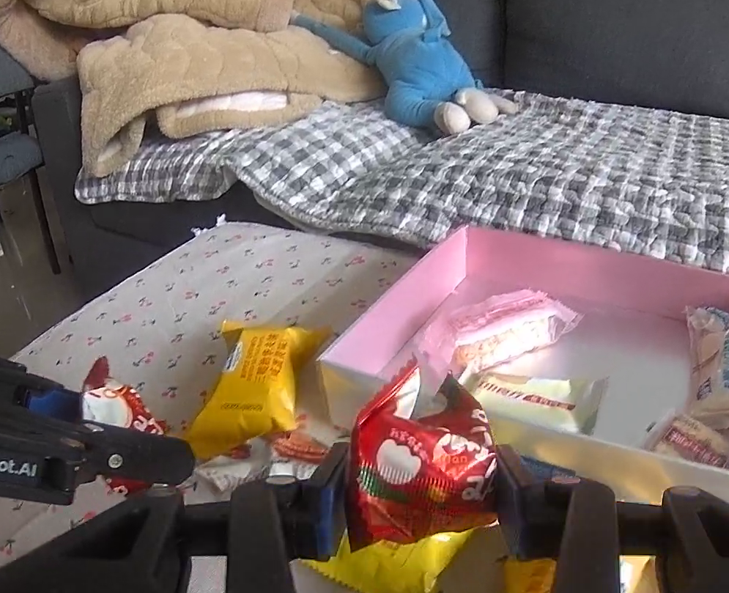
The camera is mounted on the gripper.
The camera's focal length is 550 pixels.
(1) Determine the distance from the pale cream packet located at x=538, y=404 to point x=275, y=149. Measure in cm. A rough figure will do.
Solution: 46 centimetres
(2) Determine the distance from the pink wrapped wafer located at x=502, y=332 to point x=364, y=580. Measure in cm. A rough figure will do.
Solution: 18 centimetres
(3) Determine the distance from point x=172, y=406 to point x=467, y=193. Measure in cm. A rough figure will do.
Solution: 31 centimetres
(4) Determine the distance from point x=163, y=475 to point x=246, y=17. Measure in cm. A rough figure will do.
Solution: 88 centimetres
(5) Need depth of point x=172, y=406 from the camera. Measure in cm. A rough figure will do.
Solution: 35 centimetres
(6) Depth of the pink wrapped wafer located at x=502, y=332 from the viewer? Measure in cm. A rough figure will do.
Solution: 33 centimetres
